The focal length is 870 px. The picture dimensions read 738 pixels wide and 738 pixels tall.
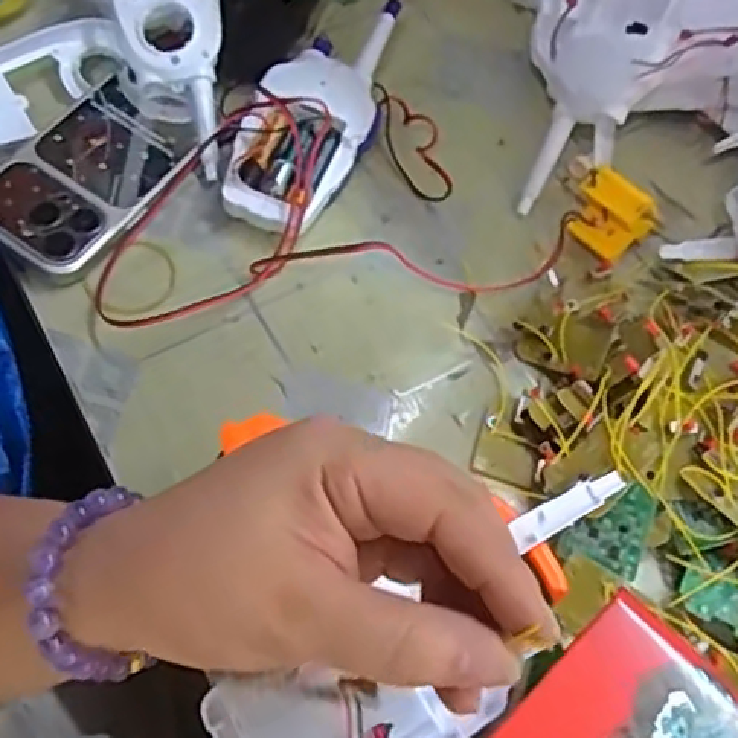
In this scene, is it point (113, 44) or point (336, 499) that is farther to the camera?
point (113, 44)

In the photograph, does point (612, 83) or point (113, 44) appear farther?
point (113, 44)

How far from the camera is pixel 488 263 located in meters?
0.472

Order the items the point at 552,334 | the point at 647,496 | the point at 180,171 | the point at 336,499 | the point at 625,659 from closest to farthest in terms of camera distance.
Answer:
the point at 336,499
the point at 625,659
the point at 647,496
the point at 552,334
the point at 180,171

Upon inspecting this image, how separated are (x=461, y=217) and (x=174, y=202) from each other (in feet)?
0.526

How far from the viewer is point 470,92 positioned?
1.741 ft

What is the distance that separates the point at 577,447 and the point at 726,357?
0.296ft

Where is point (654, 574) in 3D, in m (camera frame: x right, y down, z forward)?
(0.127, 0.091, 0.388)

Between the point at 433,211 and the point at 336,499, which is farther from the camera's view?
the point at 433,211

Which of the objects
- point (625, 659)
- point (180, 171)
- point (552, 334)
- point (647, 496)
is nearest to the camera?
point (625, 659)

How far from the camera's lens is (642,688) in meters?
0.273

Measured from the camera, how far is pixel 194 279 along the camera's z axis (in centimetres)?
45.6

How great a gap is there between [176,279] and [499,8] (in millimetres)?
283

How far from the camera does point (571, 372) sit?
0.421 meters

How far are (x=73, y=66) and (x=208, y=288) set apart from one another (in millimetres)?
186

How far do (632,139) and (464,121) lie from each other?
3.81 inches

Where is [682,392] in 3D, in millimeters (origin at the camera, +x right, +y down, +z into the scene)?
(142, 11, 397)

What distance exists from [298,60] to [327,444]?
32.9 centimetres

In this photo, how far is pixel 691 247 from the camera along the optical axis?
0.445 m

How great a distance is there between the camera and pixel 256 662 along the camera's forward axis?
22.1 cm

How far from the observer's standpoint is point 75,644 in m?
0.246

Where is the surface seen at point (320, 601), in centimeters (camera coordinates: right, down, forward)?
(-1.2, 5.6, 20.8)

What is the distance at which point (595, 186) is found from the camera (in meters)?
0.444
